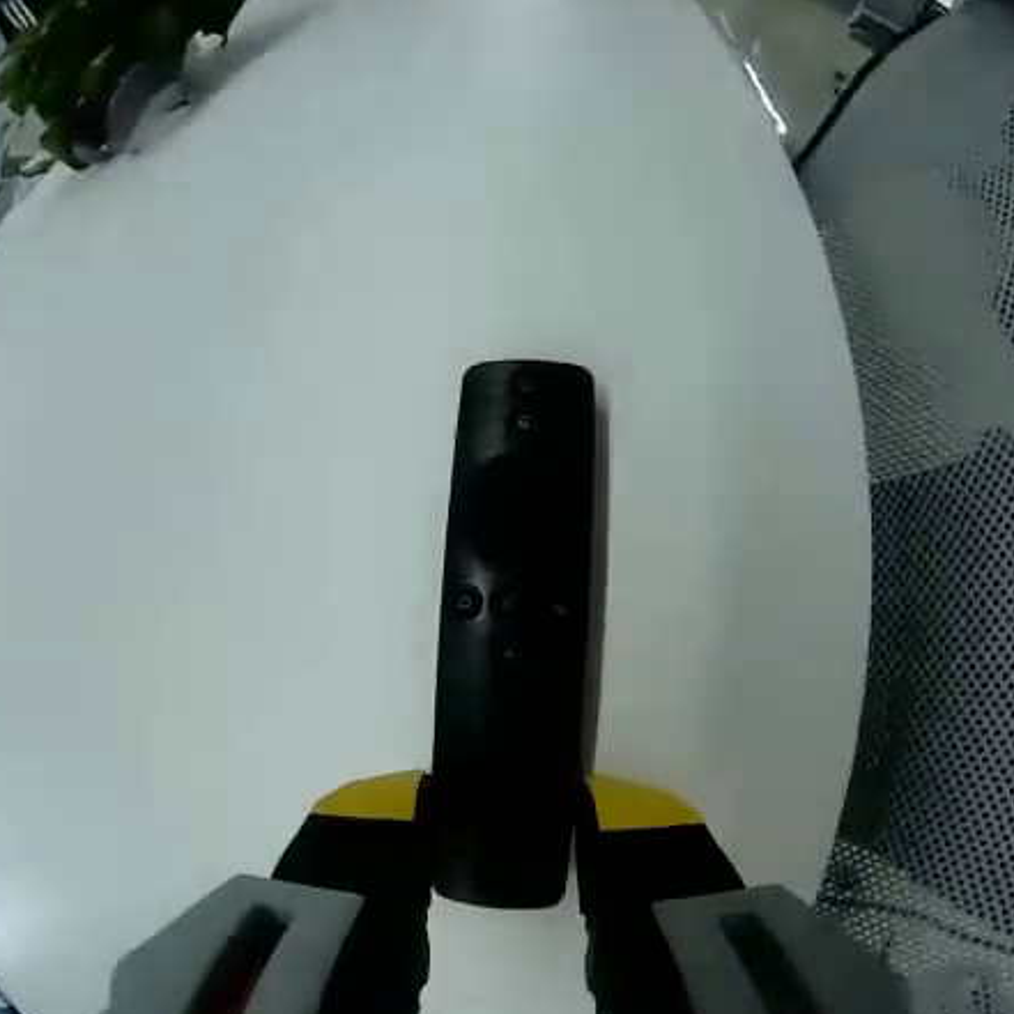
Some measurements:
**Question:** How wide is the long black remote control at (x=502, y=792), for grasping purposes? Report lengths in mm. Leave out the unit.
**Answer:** 35

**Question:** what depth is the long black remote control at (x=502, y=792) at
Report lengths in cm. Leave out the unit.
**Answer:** 10

